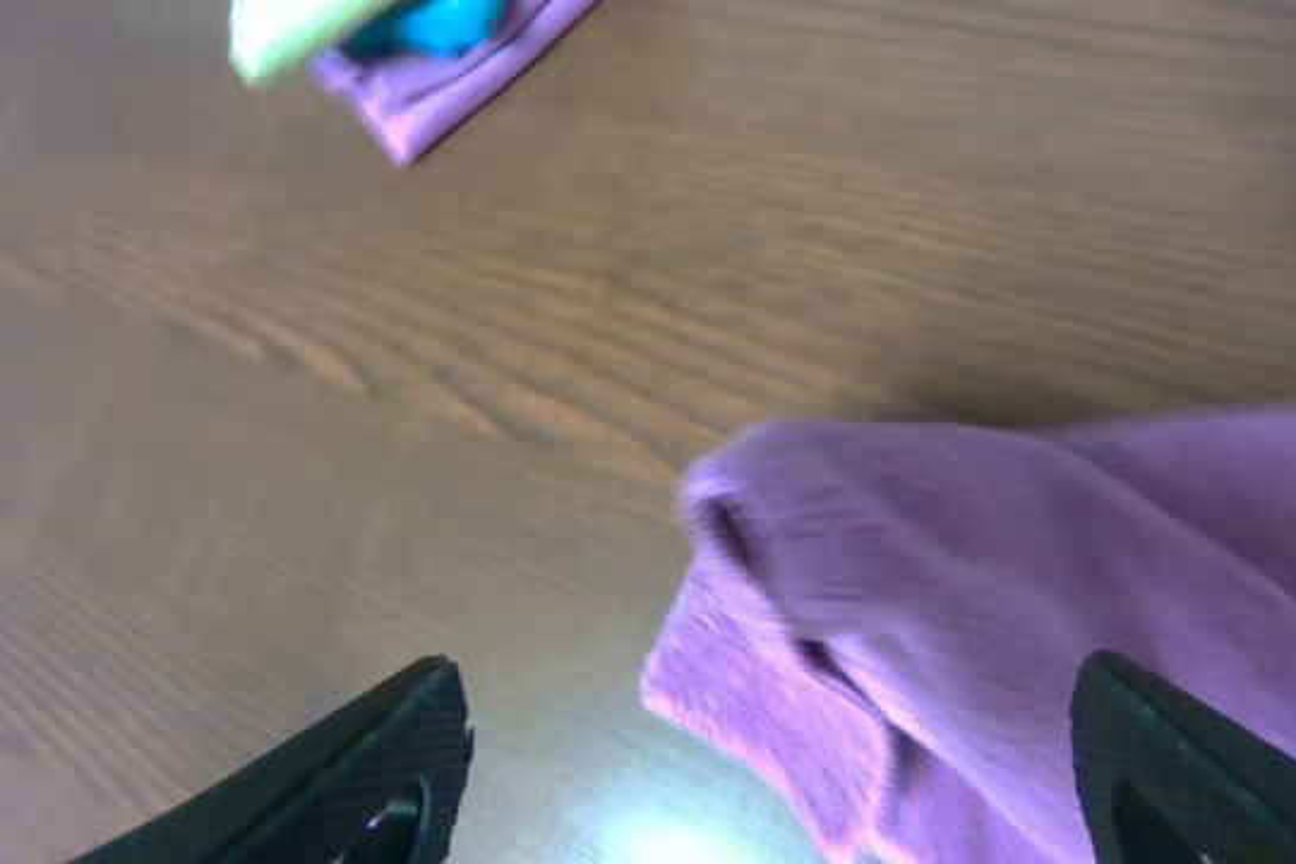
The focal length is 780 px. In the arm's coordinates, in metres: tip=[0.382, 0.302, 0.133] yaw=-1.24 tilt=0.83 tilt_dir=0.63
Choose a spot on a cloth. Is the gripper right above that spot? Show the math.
Cloth: pixel (1285, 550)
Going straight down, the gripper lands at: (890, 718)
Error right in the picture ≈ 0.098 m
Error up in the picture ≈ 0.040 m
Picture right, in the arm's axes = (cos(yaw), sin(yaw)) = (cos(-1.24), sin(-1.24)) = (0.325, -0.946)
Picture up, in the arm's axes = (-sin(yaw), cos(yaw)) = (0.946, 0.325)
Move = error right × picture right + error up × picture up = 0.098 × (0.325, -0.946) + 0.040 × (0.946, 0.325) = (0.070, -0.080) m
Goal = tip + move = (0.382, 0.302) + (0.070, -0.080) = (0.452, 0.222) m
Distance to move = √(0.070² + (-0.080)²) = 0.106 m
Lined up (within 0.02 m)? 0.106 ≥ 0.02, so no
